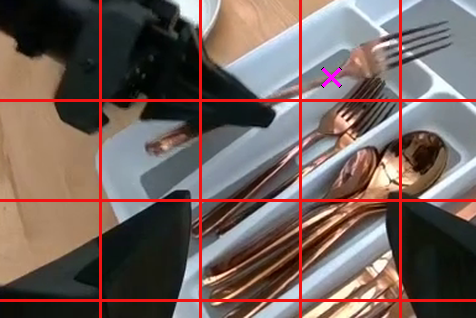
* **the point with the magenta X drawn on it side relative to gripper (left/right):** Right.
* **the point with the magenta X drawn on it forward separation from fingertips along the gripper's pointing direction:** 22.9cm.
